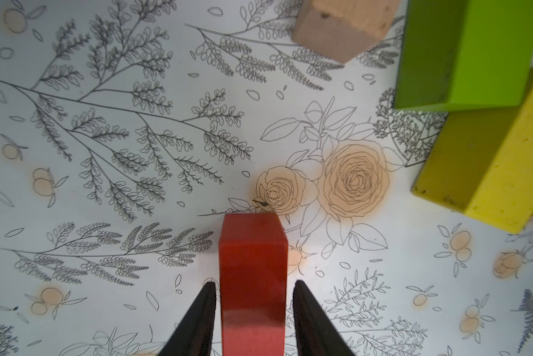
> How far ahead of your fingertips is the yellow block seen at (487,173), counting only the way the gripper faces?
Approximately 1.2 cm.
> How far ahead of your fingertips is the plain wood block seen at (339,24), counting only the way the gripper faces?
Approximately 2.4 cm.
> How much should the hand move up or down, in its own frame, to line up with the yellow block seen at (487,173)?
5.2 cm up.
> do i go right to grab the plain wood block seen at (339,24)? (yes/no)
Yes.
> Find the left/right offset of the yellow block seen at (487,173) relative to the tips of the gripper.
9.8 cm to the right.
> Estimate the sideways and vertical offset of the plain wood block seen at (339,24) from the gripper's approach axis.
3.1 cm to the right / 10.1 cm up.
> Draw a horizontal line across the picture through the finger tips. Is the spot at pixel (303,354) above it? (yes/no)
No.
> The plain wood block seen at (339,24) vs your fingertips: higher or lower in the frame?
Higher.
